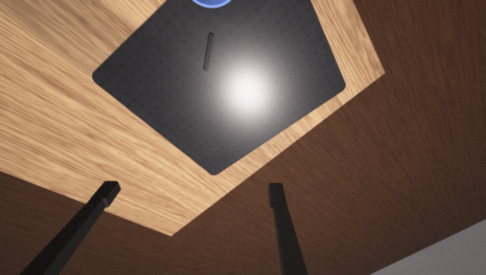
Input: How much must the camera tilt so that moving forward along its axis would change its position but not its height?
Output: 55°.
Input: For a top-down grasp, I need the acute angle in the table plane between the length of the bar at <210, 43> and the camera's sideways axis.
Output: 75°.
